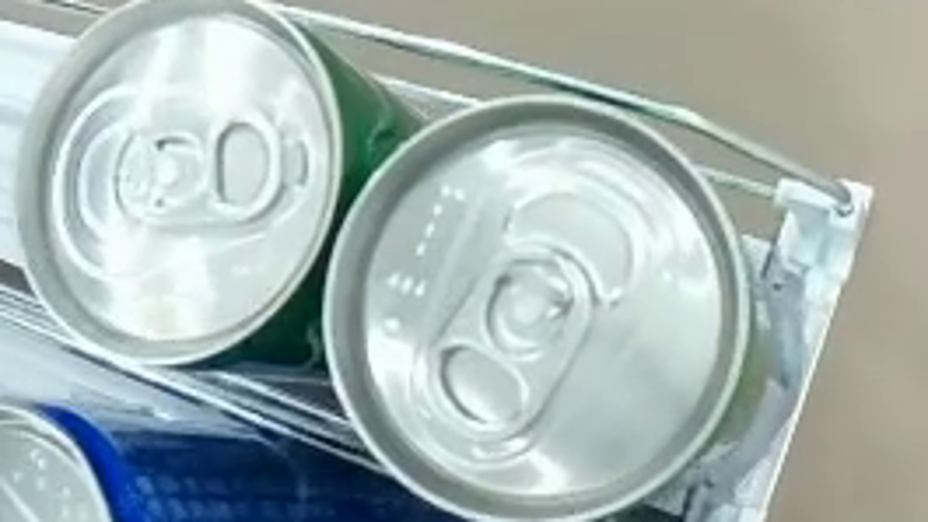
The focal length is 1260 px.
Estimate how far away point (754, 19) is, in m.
0.286
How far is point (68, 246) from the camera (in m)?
0.169
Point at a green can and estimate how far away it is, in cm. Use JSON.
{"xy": [204, 145], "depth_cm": 16.4}
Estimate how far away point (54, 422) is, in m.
0.161
